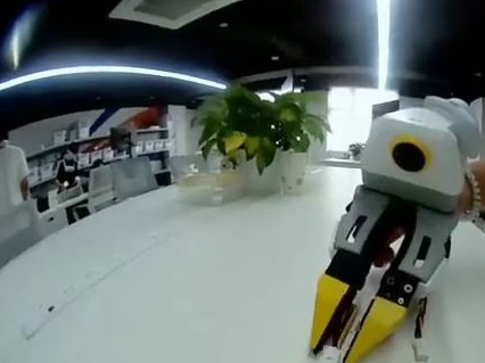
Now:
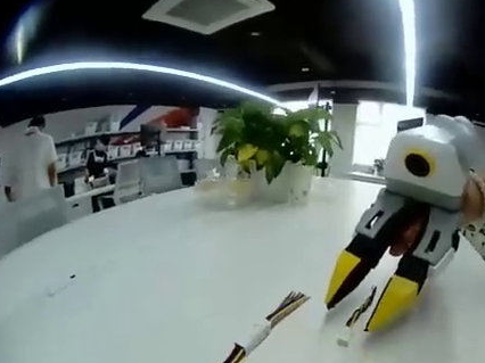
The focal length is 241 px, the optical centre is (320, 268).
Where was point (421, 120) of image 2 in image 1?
[397, 102]
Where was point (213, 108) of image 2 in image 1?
[182, 105]
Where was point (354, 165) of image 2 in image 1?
[328, 152]
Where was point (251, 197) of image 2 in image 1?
[240, 190]
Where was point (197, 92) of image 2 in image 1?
[165, 90]
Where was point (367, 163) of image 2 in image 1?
[341, 149]
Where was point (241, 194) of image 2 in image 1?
[229, 187]
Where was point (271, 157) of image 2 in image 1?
[261, 145]
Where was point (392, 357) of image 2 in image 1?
[470, 362]
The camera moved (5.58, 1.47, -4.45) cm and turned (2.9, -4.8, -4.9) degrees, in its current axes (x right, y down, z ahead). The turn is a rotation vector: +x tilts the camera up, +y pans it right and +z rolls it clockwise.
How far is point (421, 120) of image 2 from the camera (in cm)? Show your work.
Same point in image 1: (397, 102)
Lens distortion: too large to triangulate
Depth ≈ 231.0 cm
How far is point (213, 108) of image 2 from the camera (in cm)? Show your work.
Same point in image 1: (182, 105)
Lens distortion: too large to triangulate
Depth ≈ 506.4 cm
